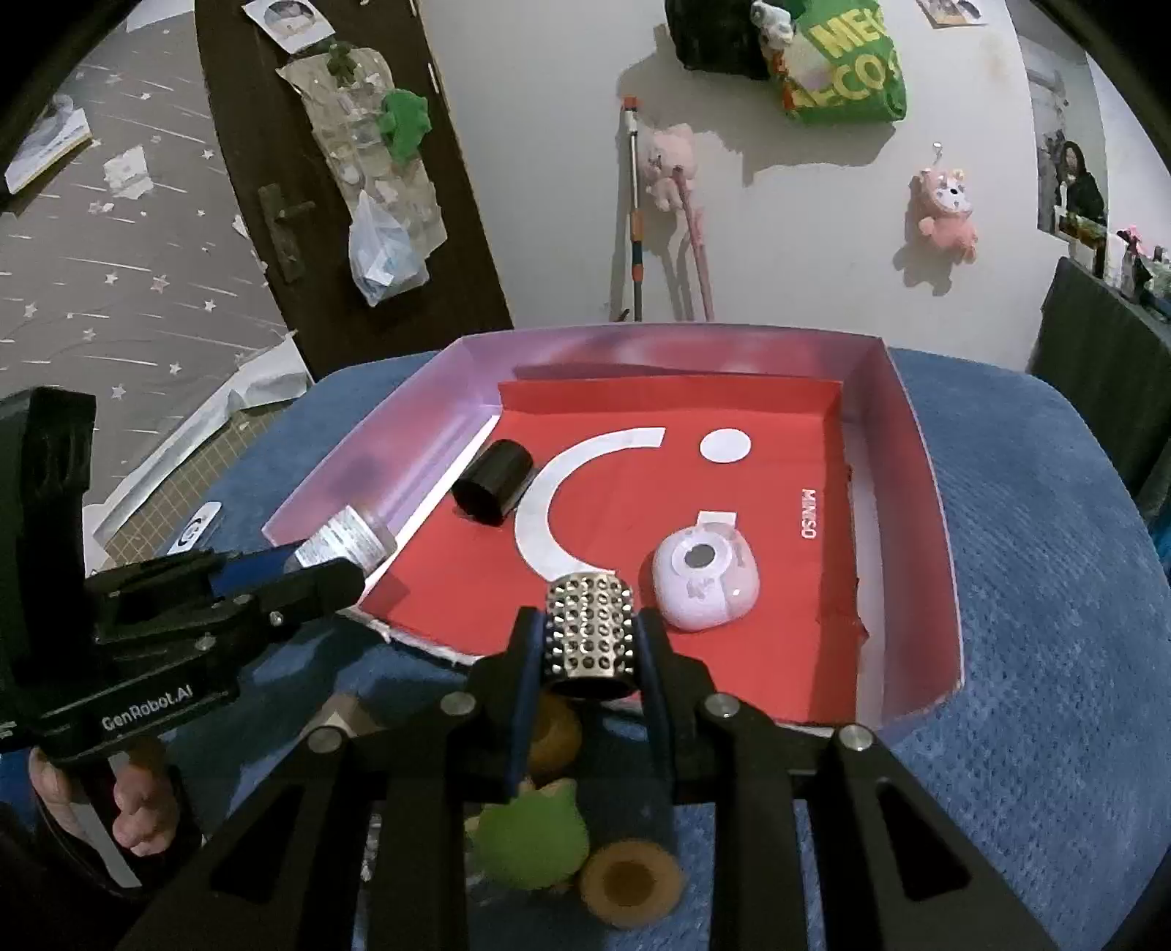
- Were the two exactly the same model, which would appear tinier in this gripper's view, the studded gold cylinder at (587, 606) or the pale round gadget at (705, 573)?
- The pale round gadget.
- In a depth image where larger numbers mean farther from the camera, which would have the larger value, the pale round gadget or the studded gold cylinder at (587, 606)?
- The pale round gadget.
